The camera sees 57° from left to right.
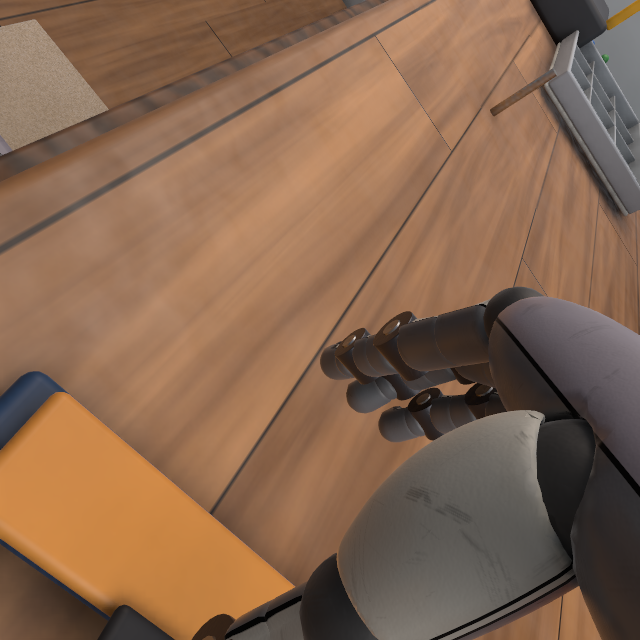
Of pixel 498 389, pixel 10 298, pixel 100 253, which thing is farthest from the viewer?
pixel 100 253

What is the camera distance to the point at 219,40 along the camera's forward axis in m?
1.667

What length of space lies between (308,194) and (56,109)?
1007 millimetres

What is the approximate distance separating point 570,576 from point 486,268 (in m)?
0.475

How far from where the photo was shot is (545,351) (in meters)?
0.092

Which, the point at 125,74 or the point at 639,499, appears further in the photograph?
the point at 125,74

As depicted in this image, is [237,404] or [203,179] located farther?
[203,179]

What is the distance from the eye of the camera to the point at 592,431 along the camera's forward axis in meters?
0.077

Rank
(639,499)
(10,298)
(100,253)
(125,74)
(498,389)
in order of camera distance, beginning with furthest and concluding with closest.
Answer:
1. (125,74)
2. (100,253)
3. (10,298)
4. (498,389)
5. (639,499)

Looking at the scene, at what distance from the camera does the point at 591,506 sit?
0.068m

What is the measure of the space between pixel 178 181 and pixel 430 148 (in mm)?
308

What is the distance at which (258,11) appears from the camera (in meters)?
1.874

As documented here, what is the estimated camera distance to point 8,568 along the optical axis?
0.599 feet

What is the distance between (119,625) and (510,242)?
51.9 cm

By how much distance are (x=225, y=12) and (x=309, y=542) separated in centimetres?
180.5

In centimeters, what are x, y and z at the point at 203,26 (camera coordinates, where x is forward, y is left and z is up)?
(163.7, 32.5, 81.8)

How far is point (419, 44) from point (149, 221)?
0.456m

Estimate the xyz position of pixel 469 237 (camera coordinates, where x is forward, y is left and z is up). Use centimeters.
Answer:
(52.5, -13.4, 7.4)

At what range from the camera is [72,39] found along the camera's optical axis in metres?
1.280

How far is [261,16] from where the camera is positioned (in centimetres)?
187.6

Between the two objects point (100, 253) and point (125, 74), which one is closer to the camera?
point (100, 253)

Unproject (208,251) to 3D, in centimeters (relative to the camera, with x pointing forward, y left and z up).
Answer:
(29.2, 5.5, 3.4)

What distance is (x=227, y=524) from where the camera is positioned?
24.3 centimetres
